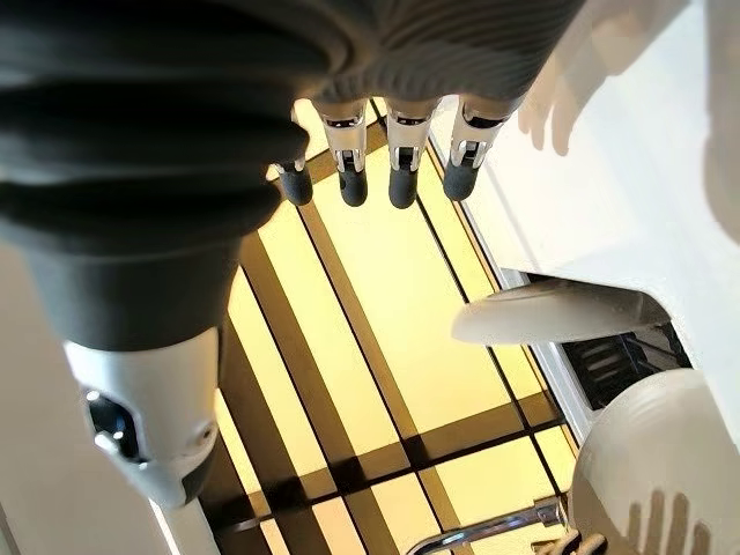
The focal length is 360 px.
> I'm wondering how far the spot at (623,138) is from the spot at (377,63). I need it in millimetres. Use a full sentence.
The spot at (377,63) and the spot at (623,138) sit about 84 millimetres from each other.
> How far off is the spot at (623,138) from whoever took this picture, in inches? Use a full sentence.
Looking through the camera, the spot at (623,138) is about 4.3 inches away.
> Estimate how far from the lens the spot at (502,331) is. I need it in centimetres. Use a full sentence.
The range from the camera to the spot at (502,331) is 25.5 centimetres.
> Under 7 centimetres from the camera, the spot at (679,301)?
no
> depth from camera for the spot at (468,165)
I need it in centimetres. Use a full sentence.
The spot at (468,165) is at a depth of 14.4 centimetres.
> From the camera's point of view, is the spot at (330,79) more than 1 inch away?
yes
